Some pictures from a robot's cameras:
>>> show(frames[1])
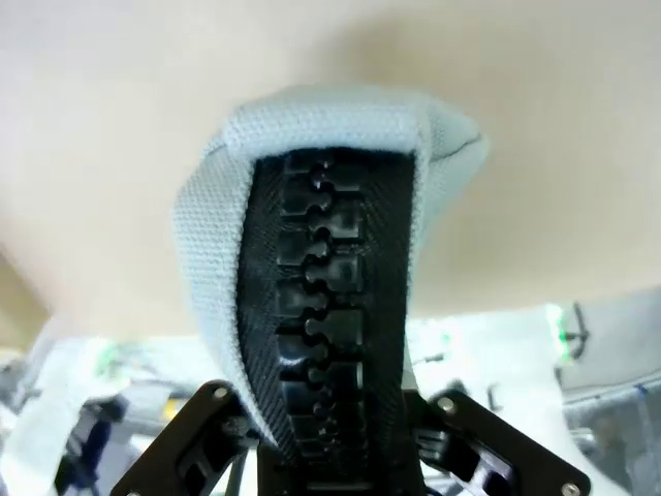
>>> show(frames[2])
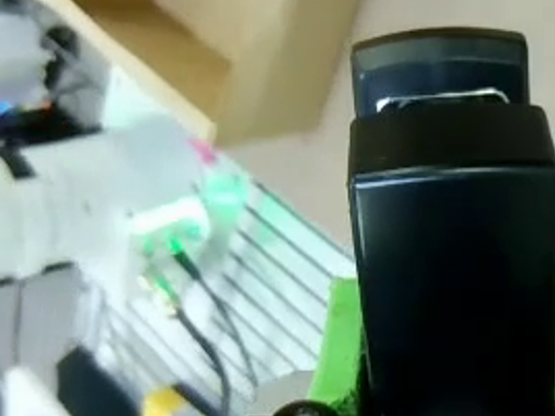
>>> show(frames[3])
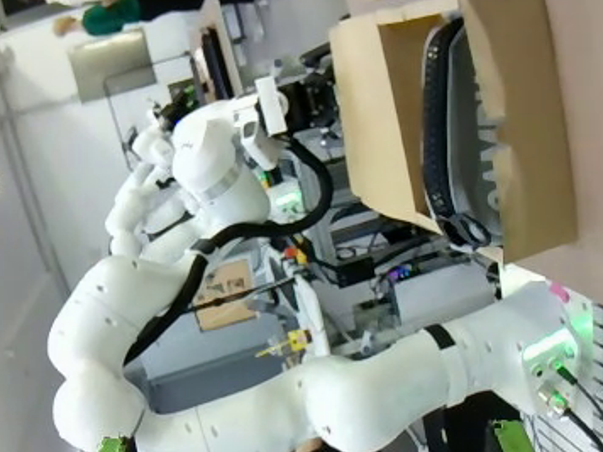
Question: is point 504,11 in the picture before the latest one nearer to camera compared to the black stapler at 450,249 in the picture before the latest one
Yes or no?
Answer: No

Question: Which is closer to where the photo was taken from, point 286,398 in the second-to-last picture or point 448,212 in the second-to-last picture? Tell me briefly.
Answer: Point 448,212 in the second-to-last picture is in front.

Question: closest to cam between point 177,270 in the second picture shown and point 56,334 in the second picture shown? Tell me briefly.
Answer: The closer one is point 177,270 in the second picture shown.

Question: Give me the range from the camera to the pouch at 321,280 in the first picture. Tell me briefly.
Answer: 6.2 centimetres, roughly.

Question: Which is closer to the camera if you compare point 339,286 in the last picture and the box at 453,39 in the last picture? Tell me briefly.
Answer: The box at 453,39 in the last picture, by the look of it.

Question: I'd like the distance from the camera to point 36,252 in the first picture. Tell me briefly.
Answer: 31.8 centimetres or so.

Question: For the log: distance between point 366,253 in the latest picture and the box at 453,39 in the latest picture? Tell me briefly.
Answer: Estimated: 207.7 centimetres.

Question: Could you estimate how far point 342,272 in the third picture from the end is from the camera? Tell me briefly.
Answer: 6.2 centimetres, roughly.

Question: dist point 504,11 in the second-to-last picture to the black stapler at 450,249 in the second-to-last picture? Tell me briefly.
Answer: Somewhere around 29.8 centimetres.

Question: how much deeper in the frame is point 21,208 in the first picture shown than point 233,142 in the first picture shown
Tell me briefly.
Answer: Approximately 21.0 centimetres.

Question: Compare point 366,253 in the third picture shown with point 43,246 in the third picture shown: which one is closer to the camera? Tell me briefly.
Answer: It's point 366,253 in the third picture shown.

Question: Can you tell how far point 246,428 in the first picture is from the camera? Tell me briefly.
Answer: Looks like 10.1 centimetres.

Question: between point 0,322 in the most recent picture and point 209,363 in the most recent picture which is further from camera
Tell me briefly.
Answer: Looks like point 209,363 in the most recent picture.

